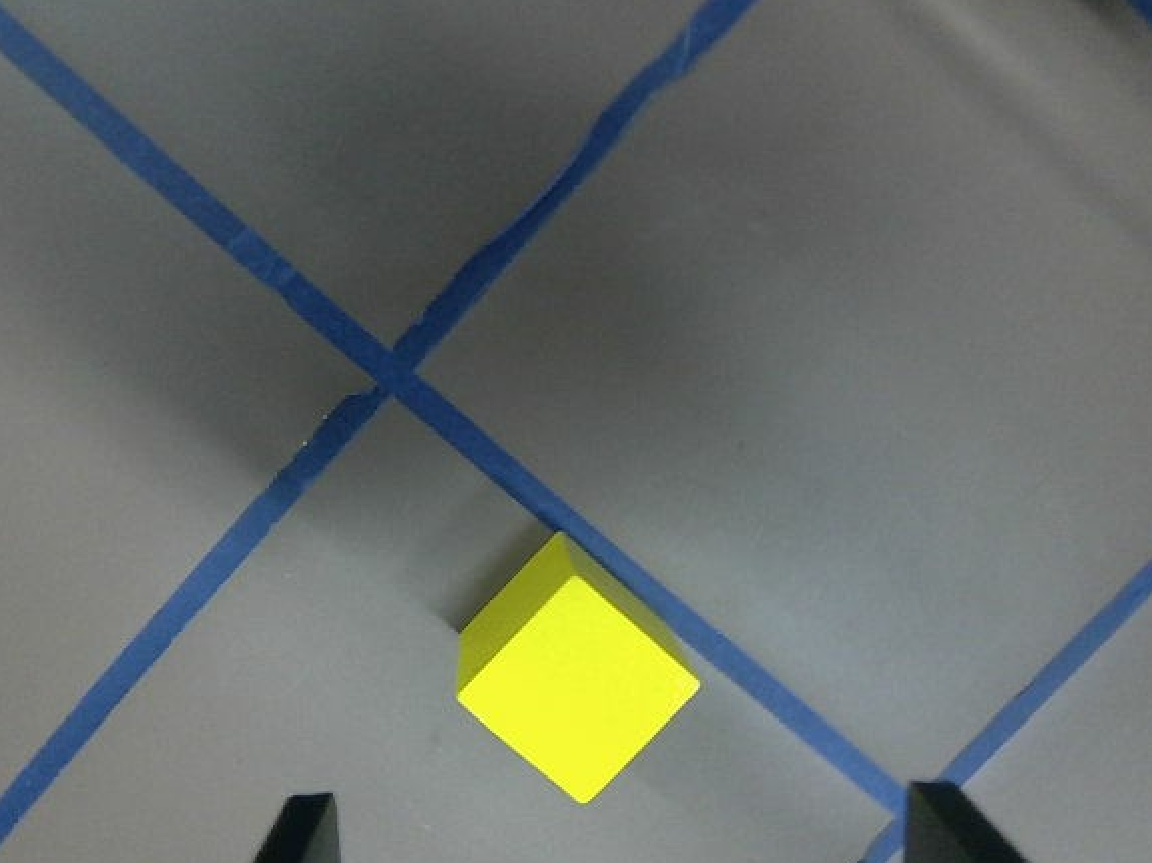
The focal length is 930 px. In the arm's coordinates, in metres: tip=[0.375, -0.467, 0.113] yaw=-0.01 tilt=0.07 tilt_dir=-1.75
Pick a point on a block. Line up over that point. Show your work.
Block: at (579, 669)
Spot straight below the gripper: (595, 628)
Gap right in the image ≈ -0.005 m
Gap up in the image ≈ -0.011 m
Image right, in the arm's axes = (cos(yaw), sin(yaw)) = (cos(-0.01), sin(-0.01)) = (1.000, -0.010)
Image up, in the arm's axes = (-sin(yaw), cos(yaw)) = (0.010, 1.000)
Move = gap right * image right + gap up * image up = -0.005 * (1.000, -0.010) + (-0.011) * (0.010, 1.000) = (-0.005, -0.011) m
Target = tip + move = (0.375, -0.467) + (-0.005, -0.011) = (0.370, -0.478) m
Length of the move = sqrt((-0.005)^2 + (-0.011)^2) = 0.012 m
Lined up before moving (within 0.02 m)? 0.012 < 0.02, so yes
